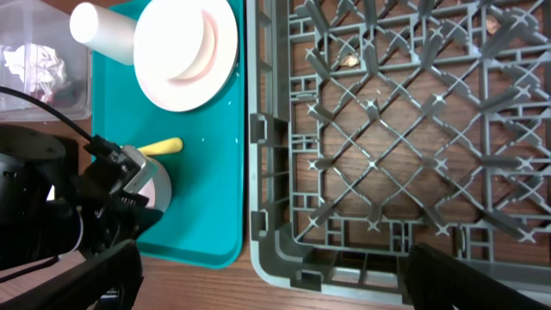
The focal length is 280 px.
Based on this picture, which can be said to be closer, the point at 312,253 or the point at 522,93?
the point at 522,93

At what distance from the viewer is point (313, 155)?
1.126 ft

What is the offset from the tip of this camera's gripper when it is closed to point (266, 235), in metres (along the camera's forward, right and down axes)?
(0.189, -0.006, 0.048)

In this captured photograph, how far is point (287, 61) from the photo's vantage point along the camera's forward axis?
0.34 meters

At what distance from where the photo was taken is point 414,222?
295mm

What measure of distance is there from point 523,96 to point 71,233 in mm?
407

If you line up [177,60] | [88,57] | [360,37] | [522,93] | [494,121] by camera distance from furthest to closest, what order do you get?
[88,57]
[177,60]
[360,37]
[494,121]
[522,93]

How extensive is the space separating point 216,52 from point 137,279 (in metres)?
0.35

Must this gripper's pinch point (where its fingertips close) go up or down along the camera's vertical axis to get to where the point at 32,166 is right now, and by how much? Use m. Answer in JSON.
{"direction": "up", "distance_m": 0.025}

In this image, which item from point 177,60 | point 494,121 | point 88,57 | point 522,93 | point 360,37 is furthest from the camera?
point 88,57

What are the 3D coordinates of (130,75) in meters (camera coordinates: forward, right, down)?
(0.472, -0.242, -0.133)

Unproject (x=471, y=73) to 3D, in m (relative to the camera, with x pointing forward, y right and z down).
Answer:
(0.283, 0.203, -0.082)

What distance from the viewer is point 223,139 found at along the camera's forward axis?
1.310 feet

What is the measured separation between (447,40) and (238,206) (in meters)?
0.31

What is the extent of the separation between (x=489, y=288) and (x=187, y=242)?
0.42 metres

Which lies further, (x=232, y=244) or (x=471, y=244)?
(x=232, y=244)

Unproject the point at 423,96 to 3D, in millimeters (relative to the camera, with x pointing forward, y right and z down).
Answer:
(301, 163, -62)

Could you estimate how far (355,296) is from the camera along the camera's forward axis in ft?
0.78

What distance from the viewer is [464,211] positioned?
0.28 meters

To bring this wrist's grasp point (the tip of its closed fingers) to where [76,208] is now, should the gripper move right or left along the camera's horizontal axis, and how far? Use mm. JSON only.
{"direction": "left", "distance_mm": 198}

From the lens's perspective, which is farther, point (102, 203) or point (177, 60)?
point (177, 60)

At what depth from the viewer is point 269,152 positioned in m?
0.30

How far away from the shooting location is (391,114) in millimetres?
314

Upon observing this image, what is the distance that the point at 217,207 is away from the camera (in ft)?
1.32

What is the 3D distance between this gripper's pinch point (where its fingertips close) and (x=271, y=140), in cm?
21.2

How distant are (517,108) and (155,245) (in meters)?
0.50

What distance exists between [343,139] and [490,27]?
0.18 meters
